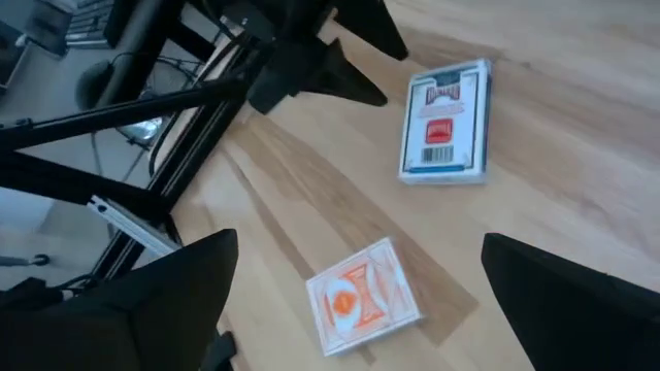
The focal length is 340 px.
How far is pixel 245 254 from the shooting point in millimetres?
394

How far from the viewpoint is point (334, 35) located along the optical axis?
1.375 ft

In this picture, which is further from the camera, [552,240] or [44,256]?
[44,256]

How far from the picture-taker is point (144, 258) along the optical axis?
0.533m

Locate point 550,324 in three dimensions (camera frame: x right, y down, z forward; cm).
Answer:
(5.2, 3.3, 7.8)

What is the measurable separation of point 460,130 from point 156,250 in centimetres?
41.7

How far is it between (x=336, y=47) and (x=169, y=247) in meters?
0.368

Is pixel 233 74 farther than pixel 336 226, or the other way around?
pixel 233 74

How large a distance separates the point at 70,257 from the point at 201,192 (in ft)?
11.008

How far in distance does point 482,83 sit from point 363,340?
222 mm

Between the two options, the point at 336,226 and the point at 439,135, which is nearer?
the point at 439,135

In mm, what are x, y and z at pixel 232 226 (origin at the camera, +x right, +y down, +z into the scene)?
(-124, 50, 426)

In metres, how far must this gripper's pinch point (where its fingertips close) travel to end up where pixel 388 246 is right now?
0.168

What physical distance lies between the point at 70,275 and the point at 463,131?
3.601 metres

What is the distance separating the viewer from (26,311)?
492 millimetres

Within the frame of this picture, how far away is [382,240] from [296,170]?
0.152m

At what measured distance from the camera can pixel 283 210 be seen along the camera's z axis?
1.245 feet

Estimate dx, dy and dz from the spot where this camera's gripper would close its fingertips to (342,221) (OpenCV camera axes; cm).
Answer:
(0.2, 1.5, 21.8)

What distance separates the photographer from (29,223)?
3507 mm

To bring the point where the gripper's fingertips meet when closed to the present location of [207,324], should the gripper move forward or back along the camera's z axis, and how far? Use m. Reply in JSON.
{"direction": "back", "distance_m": 0.023}

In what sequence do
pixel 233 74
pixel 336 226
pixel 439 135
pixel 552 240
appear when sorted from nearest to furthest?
pixel 552 240, pixel 439 135, pixel 336 226, pixel 233 74

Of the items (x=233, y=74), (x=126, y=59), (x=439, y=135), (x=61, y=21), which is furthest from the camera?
(x=61, y=21)

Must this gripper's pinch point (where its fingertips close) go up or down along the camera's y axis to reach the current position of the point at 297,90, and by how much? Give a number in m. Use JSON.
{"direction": "up", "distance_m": 0.081}

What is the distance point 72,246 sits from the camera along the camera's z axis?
3.023 metres

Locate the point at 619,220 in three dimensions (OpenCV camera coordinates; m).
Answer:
(0.178, 0.021, 0.205)

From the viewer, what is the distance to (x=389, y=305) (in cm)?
25.6

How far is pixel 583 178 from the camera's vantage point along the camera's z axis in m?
0.222
